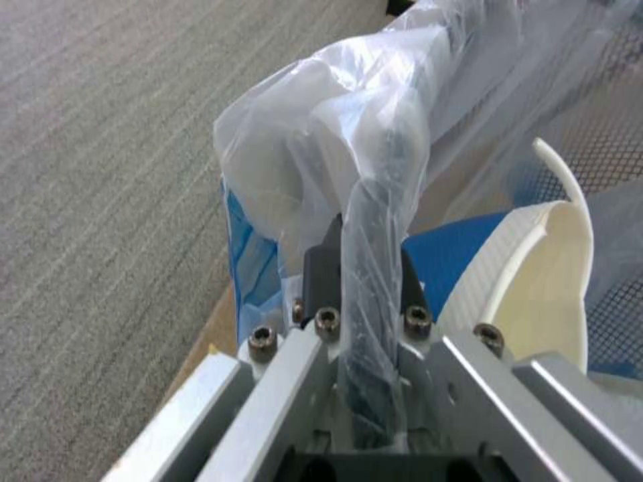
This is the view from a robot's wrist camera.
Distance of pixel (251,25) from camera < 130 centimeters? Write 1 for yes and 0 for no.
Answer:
1
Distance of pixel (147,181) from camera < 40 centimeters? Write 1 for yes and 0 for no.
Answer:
0
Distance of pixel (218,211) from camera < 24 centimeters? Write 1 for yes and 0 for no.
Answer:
0
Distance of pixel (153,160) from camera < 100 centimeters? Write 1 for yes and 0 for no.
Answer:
1
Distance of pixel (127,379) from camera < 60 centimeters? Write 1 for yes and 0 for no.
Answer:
1
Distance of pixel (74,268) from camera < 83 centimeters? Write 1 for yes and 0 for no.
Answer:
1
